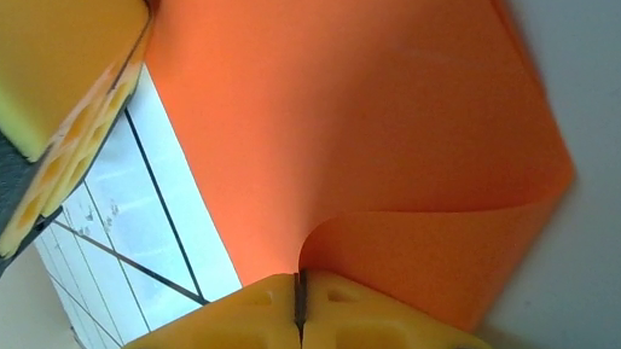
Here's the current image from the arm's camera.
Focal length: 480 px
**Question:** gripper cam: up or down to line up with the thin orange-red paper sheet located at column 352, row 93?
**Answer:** up

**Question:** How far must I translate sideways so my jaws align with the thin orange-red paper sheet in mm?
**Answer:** right by 7

